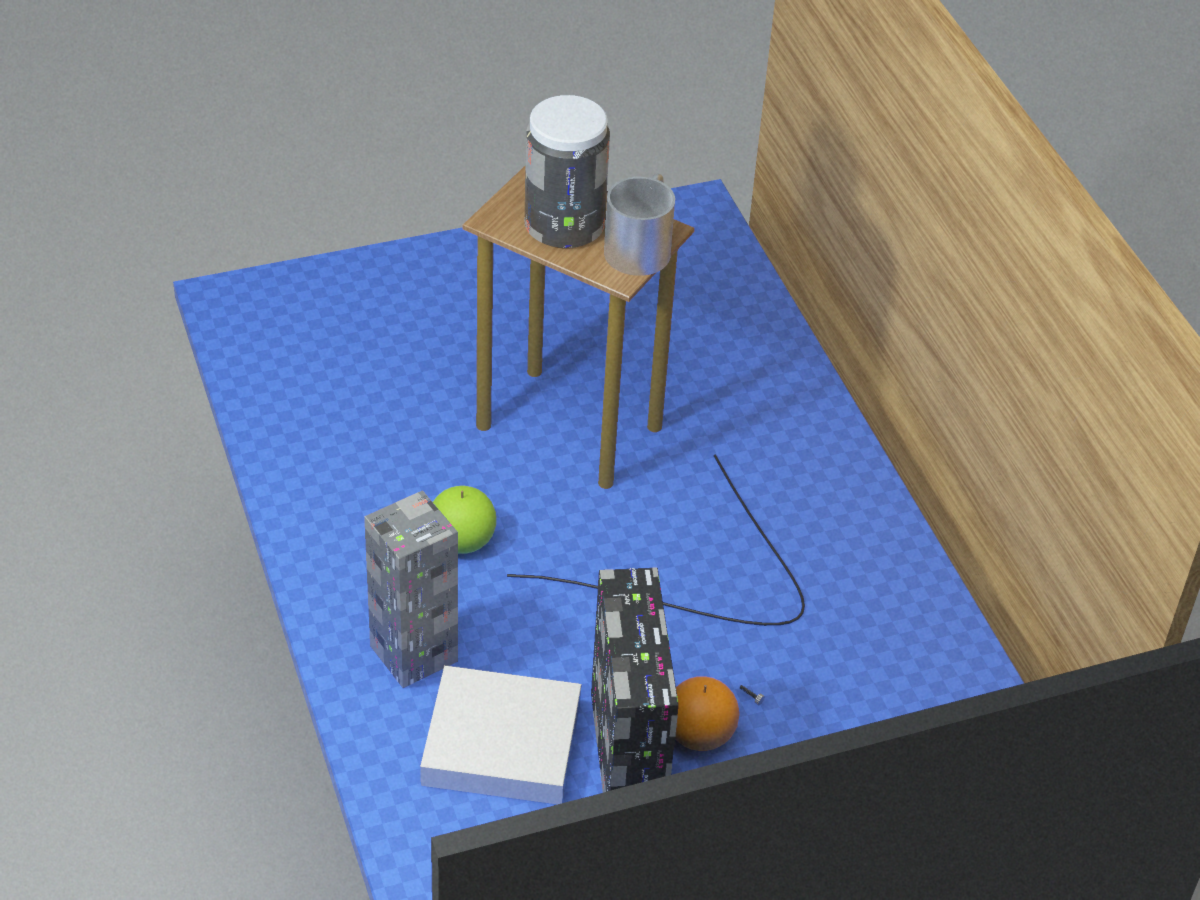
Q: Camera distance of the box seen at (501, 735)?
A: Approx. 2.34 m.
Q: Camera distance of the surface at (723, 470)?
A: Approx. 2.67 m.
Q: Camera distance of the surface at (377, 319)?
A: Approx. 2.83 m.
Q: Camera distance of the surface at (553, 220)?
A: Approx. 2.43 m.
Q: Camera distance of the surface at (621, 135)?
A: Approx. 4.38 m.
